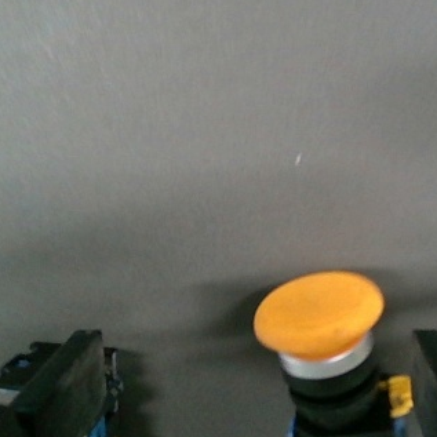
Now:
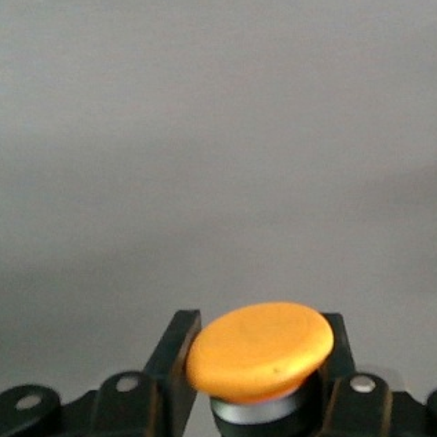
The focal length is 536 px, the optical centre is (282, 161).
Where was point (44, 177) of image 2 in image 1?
[405, 133]
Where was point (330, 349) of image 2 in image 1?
on the gripper
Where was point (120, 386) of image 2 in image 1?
on the gripper
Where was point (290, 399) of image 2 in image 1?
moved
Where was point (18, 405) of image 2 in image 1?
on the gripper
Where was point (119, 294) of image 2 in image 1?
out of view
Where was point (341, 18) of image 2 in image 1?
out of view
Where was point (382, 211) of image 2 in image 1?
out of view
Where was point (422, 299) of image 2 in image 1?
out of view
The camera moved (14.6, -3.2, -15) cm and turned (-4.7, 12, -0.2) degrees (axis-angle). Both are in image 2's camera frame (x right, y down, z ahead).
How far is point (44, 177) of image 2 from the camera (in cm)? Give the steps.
Same point in image 1: (405, 133)
Lens distortion: small
With the camera's turn undone = (405, 133) rotated by (4.7, -12, 0.2) degrees = (291, 90)
Parallax in x = 291 − 44 = 247 px
Pixels from centre = 291 − 282 = 9 px
Depth = (focal length × move right − pixels from centre × move ahead) / parallax = (536 × 14.6 − 9 × (-15)) / 247 = (7825.6 − (-135)) / 247 = 7960.6 / 247 = 32.2 cm
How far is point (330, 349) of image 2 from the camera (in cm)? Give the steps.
Same point in image 1: it moves with the camera, so can't triangulate
Depth ≈ 13.6 cm
